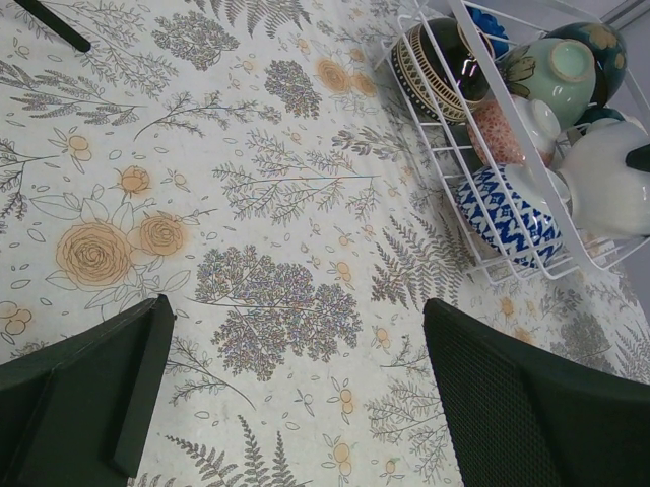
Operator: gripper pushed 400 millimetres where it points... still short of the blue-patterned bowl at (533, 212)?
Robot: nope
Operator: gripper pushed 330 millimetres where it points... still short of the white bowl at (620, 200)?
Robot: nope
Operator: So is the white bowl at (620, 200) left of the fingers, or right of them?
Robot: right
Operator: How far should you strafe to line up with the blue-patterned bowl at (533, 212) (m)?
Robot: right by 0.205
